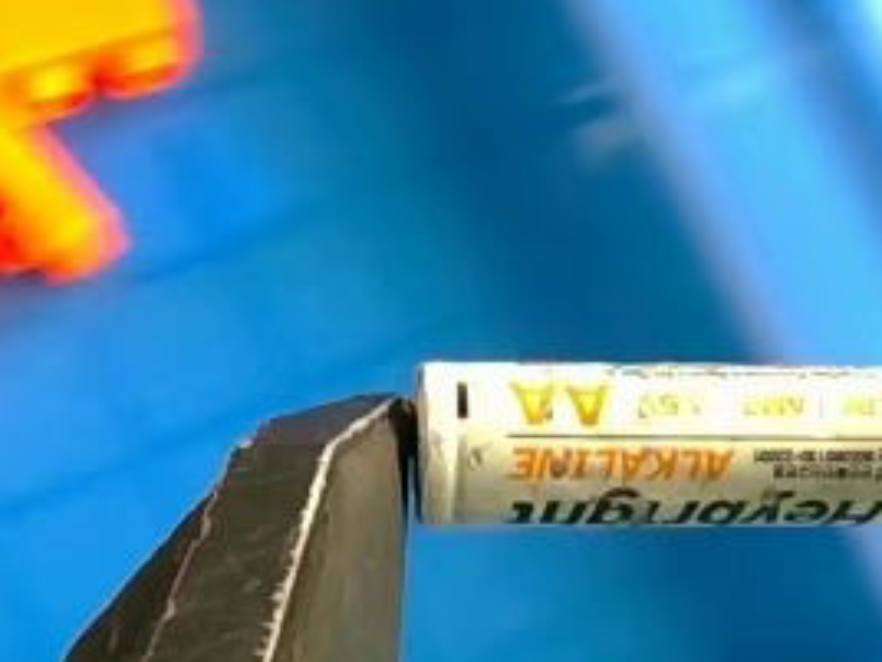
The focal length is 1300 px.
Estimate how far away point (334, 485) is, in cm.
7.9
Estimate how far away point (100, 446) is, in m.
0.182
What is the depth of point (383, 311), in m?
0.199
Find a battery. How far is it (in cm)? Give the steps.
Pixel: (699, 449)
Edges: (699, 367), (699, 525)
Span in pixels = 525 - 367 = 158 px
Real span ≈ 1.3 cm
Depth = focal length * real span / span in pixels = 1300 * 1.3 / 158 = 10.7 cm
